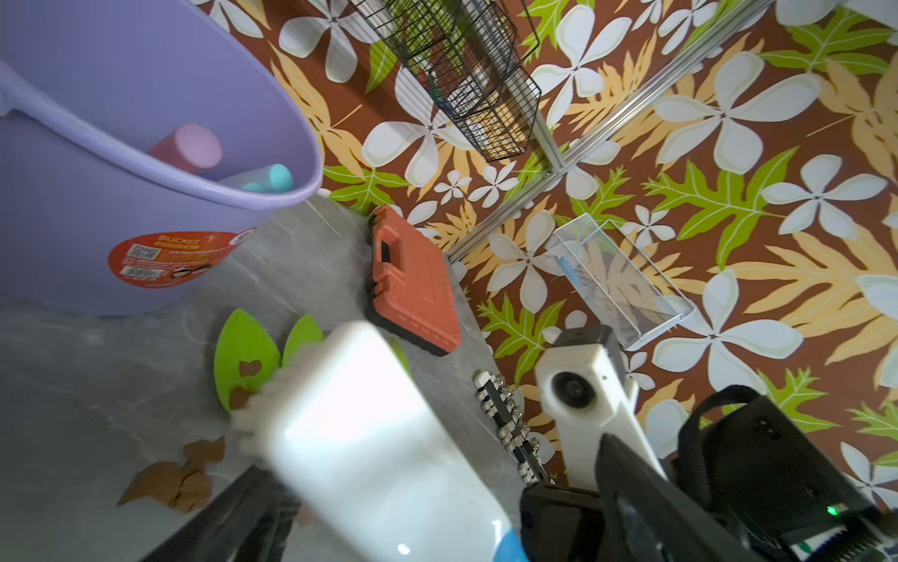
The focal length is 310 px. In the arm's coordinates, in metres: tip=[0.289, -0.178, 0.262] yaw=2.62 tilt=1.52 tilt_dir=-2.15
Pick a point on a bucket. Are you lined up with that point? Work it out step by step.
Bucket: at (117, 229)
Spot straight below the gripper: (447, 456)
Error right in the picture ≈ -0.144 m
Error up in the picture ≈ 0.119 m
Picture right, in the arm's axes = (cos(yaw), sin(yaw)) = (cos(2.62), sin(2.62)) = (-0.867, 0.498)
Picture up, in the arm's axes = (-sin(yaw), cos(yaw)) = (-0.498, -0.867)
Move = error right * picture right + error up * picture up = -0.144 * (-0.867, 0.498) + 0.119 * (-0.498, -0.867) = (0.066, -0.175) m
Target = tip + move = (0.289, -0.178) + (0.066, -0.175) = (0.355, -0.353) m
Length of the move = sqrt(0.066^2 + (-0.175)^2) = 0.187 m
Lined up (within 0.02 m)? 0.187 >= 0.02, so no
